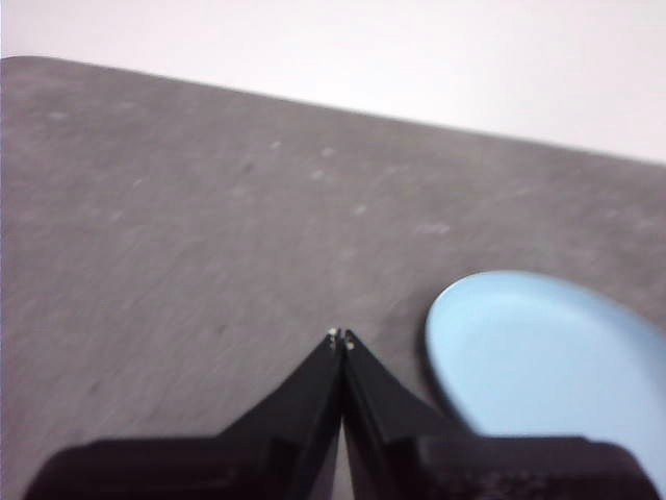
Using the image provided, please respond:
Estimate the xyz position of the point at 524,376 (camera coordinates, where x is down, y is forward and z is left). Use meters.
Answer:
(0.083, 0.314, -0.122)

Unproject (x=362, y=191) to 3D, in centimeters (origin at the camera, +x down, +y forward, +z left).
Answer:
(-6.5, 51.7, -2.4)

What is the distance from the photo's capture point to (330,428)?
103mm

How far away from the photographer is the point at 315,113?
706 millimetres

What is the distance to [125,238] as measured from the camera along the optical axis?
1.157 ft

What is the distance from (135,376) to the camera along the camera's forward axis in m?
0.252

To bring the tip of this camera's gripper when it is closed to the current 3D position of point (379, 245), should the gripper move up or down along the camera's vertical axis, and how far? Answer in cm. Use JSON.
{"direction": "up", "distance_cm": 3.2}

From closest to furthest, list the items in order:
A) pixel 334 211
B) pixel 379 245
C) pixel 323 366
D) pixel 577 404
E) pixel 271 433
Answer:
pixel 271 433
pixel 323 366
pixel 577 404
pixel 379 245
pixel 334 211

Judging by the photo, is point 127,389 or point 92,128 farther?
point 92,128

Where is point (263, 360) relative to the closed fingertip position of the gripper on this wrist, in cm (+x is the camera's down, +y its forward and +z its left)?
(3.9, 14.8, 4.6)

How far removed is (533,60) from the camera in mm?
729

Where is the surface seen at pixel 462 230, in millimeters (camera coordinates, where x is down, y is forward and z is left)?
(-21, 488, -126)

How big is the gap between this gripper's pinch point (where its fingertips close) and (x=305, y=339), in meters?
0.175

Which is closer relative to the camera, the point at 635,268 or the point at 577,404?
the point at 577,404

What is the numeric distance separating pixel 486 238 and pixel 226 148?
0.986 ft

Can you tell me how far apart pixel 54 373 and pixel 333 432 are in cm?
20.0

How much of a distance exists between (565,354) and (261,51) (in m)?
0.570

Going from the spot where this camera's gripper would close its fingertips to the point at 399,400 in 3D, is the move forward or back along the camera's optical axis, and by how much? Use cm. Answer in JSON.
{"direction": "back", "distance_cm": 4.2}

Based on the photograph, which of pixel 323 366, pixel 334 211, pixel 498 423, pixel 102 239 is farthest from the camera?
pixel 334 211

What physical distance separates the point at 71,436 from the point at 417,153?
54.1cm

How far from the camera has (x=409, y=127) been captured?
74.3cm

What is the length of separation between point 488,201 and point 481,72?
27.5 cm

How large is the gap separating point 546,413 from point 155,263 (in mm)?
276

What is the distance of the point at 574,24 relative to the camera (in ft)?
2.303

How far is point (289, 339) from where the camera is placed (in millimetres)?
301

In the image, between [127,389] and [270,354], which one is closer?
[127,389]

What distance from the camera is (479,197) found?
0.569 metres
